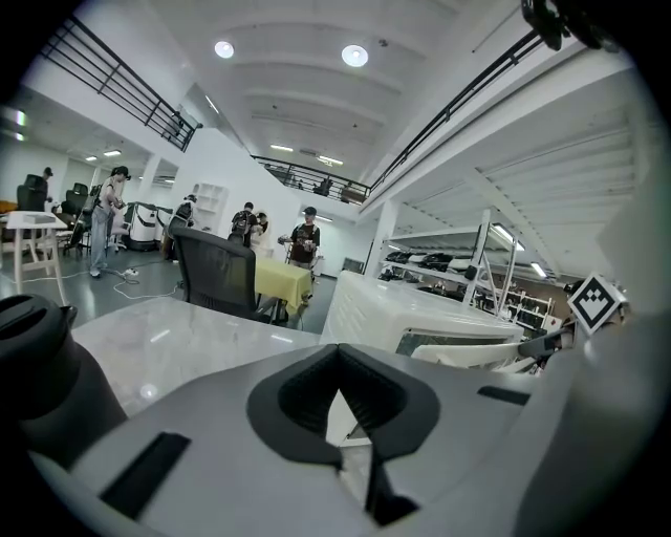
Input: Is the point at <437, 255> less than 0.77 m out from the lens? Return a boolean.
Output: false
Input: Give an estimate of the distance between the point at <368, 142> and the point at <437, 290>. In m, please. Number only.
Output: 6.33
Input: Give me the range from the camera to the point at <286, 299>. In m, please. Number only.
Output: 1.35
